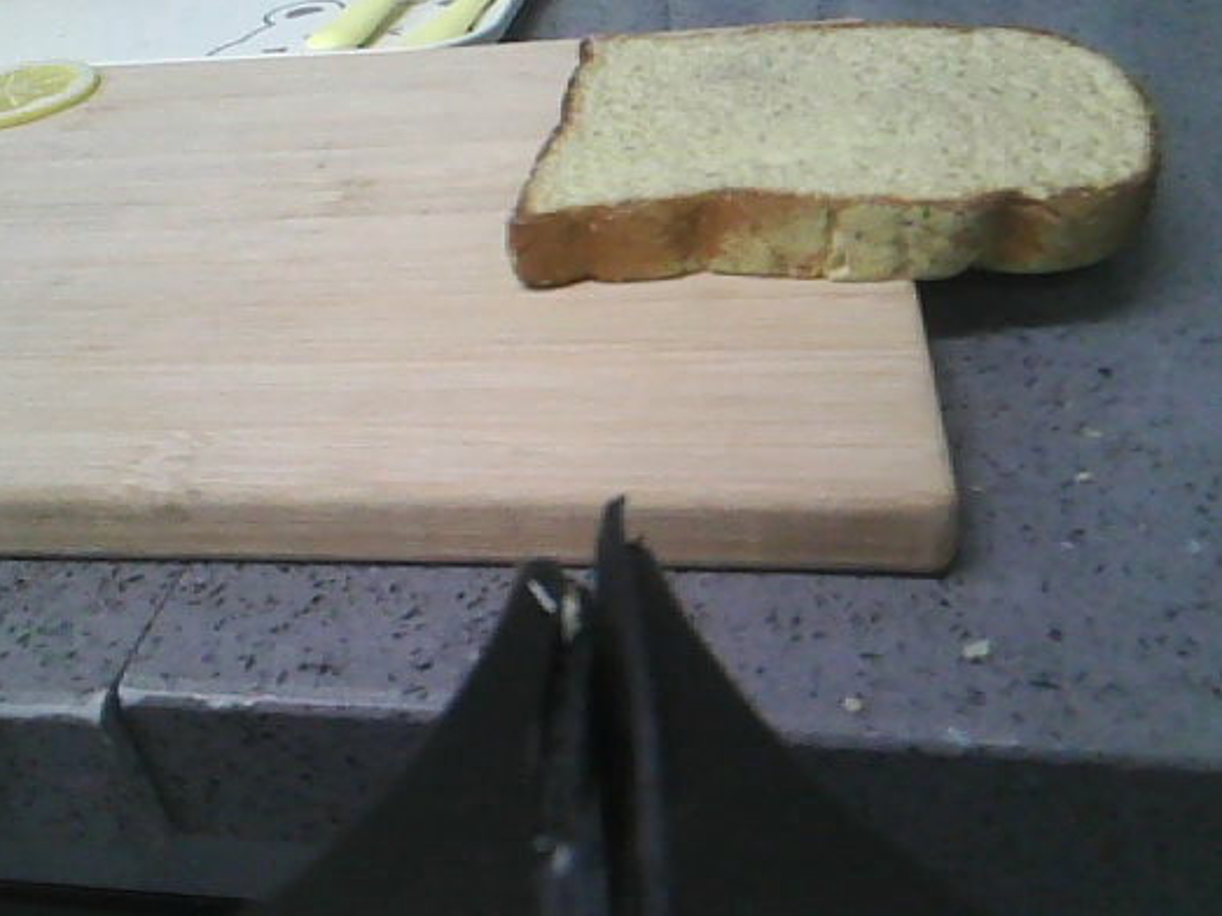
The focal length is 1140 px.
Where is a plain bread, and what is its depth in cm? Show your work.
Pixel: (835, 148)
Endpoints: (539, 156), (1156, 147)
Size in the image = √((1156 − 539)² + (156 − 147)²) = 617 px
Real size ≈ 13.6 cm
Depth = focal length × real size ÷ size in the image = 1140 × 13.6 ÷ 617 = 25.1 cm
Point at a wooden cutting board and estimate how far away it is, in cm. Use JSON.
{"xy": [295, 332], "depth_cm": 25.0}
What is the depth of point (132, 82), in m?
0.409
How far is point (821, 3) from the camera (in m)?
0.446
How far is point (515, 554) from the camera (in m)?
0.201
